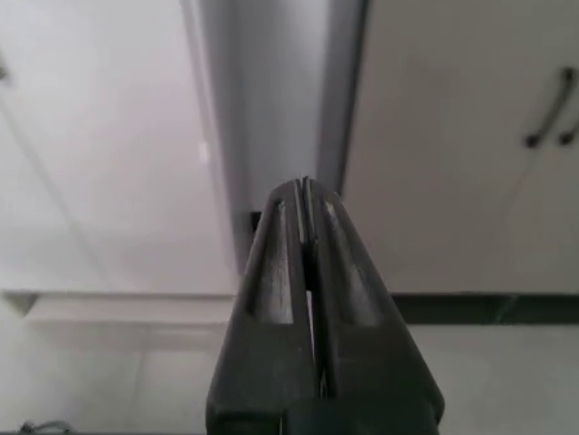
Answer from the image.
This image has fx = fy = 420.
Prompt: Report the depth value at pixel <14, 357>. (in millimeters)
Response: Judging by eye, pixel <14, 357> is 952mm from the camera.

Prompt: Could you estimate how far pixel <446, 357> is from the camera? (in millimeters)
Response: The z-distance from the camera to pixel <446, 357> is 1067mm.

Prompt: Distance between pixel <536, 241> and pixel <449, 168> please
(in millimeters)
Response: Measured point to point, pixel <536, 241> and pixel <449, 168> are 399mm apart.

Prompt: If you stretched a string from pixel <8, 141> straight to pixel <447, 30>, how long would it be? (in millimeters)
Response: The estimated distance from pixel <447, 30> to pixel <8, 141> is 688mm.

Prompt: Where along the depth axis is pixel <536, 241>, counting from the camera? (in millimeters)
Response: Relative to the camera, pixel <536, 241> sits at a depth of 1014mm.

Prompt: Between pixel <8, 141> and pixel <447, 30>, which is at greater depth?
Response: Of pixel <8, 141> and pixel <447, 30>, the one with the larger depth is pixel <8, 141>.

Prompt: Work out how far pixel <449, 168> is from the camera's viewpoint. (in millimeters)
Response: The estimated depth of pixel <449, 168> from the camera is 780mm.

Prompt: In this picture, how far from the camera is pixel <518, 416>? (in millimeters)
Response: Pixel <518, 416> appears at a camera distance of 1017mm.

